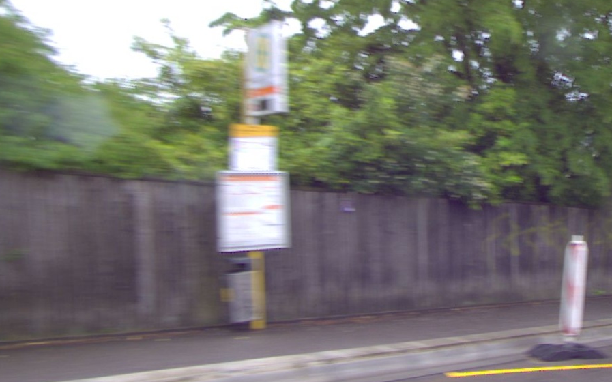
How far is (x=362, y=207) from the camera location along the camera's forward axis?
9.36 m

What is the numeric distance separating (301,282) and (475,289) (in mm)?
3230

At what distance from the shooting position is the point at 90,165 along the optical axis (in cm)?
771

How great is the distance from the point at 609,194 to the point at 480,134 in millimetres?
2971

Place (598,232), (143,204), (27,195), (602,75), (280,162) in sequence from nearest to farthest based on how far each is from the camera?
(27,195)
(143,204)
(280,162)
(602,75)
(598,232)

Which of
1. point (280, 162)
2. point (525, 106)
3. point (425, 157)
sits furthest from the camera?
point (525, 106)

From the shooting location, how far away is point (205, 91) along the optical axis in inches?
426

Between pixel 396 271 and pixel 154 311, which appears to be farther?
pixel 396 271

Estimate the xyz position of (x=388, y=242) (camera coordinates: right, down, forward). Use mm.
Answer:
(1193, 716, 9631)

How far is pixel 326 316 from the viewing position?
29.2ft

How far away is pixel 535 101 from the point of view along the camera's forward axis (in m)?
11.0

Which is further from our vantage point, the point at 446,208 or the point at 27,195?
the point at 446,208

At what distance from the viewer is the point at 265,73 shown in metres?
7.47

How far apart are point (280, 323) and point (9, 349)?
9.31 feet

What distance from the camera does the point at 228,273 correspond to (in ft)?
25.4

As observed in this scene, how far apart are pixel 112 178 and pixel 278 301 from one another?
97.5 inches

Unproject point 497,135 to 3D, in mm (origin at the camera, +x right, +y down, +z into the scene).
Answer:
(3025, -856, 10332)

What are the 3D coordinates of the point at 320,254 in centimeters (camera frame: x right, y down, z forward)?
(20, 82, 907)

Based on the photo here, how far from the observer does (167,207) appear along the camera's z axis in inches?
313

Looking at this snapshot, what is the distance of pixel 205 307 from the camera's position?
8.26m

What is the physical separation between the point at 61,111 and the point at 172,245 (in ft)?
5.86

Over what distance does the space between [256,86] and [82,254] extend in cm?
252
